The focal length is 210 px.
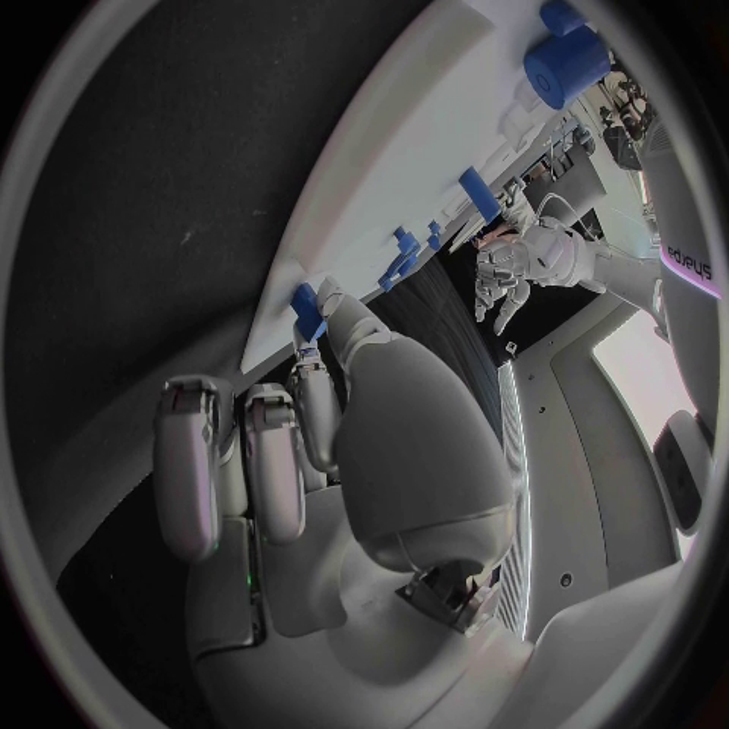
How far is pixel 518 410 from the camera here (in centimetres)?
183.1

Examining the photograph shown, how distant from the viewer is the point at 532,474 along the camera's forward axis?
1210 millimetres

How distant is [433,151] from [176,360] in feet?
0.498

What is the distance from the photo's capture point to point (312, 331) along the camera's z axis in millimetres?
114

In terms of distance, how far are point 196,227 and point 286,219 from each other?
0.042 m

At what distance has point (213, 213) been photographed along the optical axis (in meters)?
0.050

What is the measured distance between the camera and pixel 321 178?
2.60 inches

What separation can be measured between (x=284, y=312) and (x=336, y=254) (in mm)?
62

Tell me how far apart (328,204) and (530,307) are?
10.784ft

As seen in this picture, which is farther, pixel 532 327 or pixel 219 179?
pixel 532 327

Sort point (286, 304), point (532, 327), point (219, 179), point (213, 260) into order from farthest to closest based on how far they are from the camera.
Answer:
point (532, 327) > point (286, 304) > point (213, 260) > point (219, 179)

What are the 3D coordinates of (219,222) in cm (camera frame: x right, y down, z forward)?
(-4.8, -4.0, 5.5)

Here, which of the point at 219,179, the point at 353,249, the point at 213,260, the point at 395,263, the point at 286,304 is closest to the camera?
the point at 219,179

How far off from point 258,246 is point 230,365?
96mm

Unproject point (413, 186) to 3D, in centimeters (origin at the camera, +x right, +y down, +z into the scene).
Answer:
(2.9, -7.5, 8.9)

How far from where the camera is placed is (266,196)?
0.063 m

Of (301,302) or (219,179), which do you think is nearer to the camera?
(219,179)

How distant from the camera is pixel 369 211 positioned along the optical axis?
8.3cm

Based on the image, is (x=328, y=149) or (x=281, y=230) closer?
(x=328, y=149)

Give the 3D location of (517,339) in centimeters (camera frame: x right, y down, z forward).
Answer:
(228.0, -29.2, 242.4)

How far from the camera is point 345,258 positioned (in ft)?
0.355

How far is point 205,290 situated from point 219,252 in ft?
0.057

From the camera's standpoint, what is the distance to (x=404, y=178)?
0.251ft
